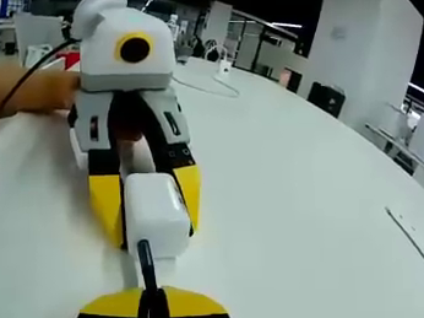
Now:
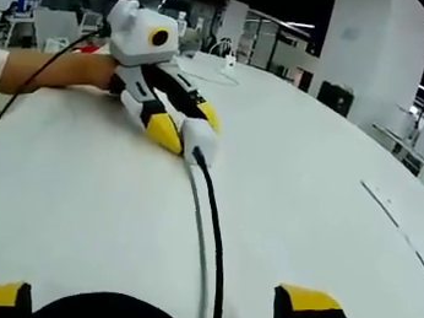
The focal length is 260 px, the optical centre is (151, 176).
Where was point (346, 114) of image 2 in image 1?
[337, 116]
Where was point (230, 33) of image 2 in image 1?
[215, 35]
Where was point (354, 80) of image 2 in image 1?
[345, 80]
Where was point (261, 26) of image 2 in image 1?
[246, 27]
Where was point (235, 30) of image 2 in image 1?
[220, 31]
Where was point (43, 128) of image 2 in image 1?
[17, 183]
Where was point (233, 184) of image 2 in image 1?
[275, 254]
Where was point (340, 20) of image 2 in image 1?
[328, 19]
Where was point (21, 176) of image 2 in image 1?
out of view
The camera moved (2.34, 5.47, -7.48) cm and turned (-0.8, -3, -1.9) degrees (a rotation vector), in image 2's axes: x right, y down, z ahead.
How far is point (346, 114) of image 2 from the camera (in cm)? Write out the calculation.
Match in image 1: (337, 116)
Lens distortion: too large to triangulate
Estimated depth: about 220.0 cm
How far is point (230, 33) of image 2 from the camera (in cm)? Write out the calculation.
Match in image 1: (215, 35)
Lens distortion: too large to triangulate
Estimated depth: about 561.5 cm
